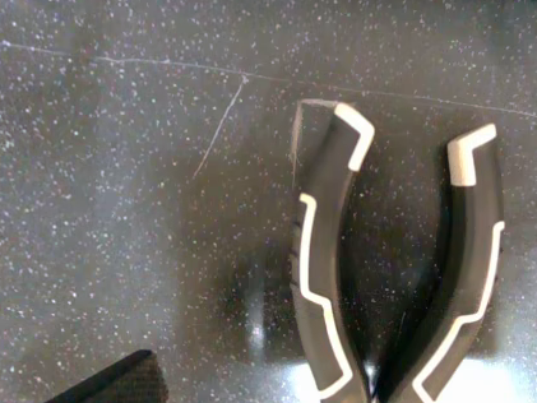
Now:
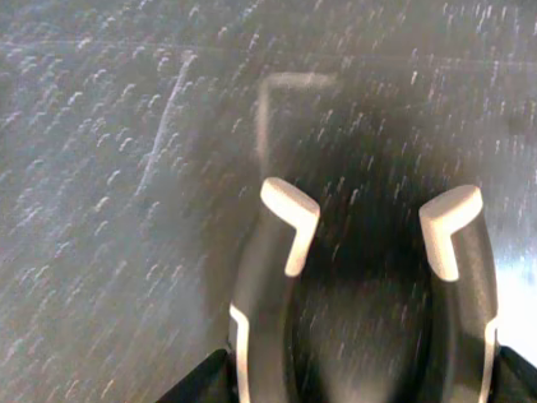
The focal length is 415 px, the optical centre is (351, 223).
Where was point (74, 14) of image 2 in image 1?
[159, 41]
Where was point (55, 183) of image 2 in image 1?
[125, 167]
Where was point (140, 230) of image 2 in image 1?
[188, 211]
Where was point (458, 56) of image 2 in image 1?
[448, 99]
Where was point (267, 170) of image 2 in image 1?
[294, 171]
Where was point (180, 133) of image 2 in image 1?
[229, 137]
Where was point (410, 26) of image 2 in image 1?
[413, 73]
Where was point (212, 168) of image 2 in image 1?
[251, 167]
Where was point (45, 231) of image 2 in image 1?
[111, 205]
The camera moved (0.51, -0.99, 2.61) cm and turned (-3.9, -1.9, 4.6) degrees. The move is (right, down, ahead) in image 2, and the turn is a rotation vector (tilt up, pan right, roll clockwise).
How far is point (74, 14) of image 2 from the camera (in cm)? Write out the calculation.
Same point in image 1: (159, 41)
Lens distortion: small
Corrected for the turn = (159, 41) rotated by (3.9, 1.9, -4.6) degrees = (154, 25)
Parallax in x = 154 - 74 = 80 px
Pixels from centre = 154 - 351 = -197 px
Depth = (focal length · move right - pixels from centre · move ahead) / parallax = (415 · 0.51 - (-197) · 2.61) / 80 = (211.65 - (-514.17)) / 80 = 725.82 / 80 = 9.1 cm
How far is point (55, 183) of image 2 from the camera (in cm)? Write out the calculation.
Same point in image 1: (125, 167)
Lens distortion: small
Corrected for the turn = (125, 167) rotated by (3.9, 1.9, -4.6) degrees = (136, 157)
Parallax in x = 136 - 55 = 81 px
Pixels from centre = 136 - 351 = -215 px
Depth = (focal length · move right - pixels from centre · move ahead) / parallax = (415 · 0.51 - (-215) · 2.61) / 81 = (211.65 - (-561.15)) / 81 = 772.8 / 81 = 9.5 cm
